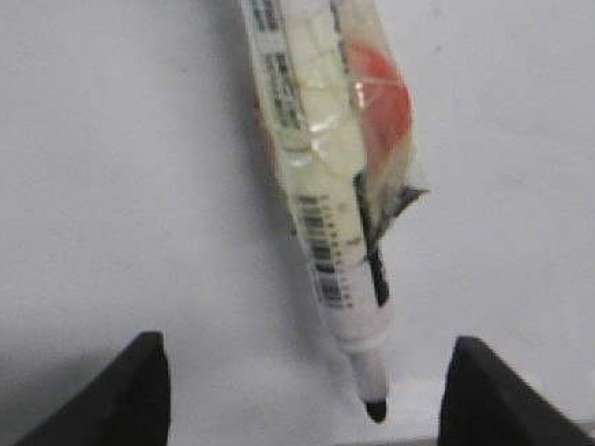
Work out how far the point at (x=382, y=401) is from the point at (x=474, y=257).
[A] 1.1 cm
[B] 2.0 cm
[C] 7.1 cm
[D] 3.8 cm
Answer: D
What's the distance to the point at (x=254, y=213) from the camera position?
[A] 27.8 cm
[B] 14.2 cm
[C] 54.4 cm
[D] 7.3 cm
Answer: B
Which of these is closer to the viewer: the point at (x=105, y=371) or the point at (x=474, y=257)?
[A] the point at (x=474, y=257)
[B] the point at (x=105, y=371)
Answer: B
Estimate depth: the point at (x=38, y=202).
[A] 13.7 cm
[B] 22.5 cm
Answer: A
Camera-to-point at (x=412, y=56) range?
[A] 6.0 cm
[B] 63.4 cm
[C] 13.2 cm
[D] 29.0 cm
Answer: C
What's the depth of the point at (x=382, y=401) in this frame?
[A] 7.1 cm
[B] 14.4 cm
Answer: B
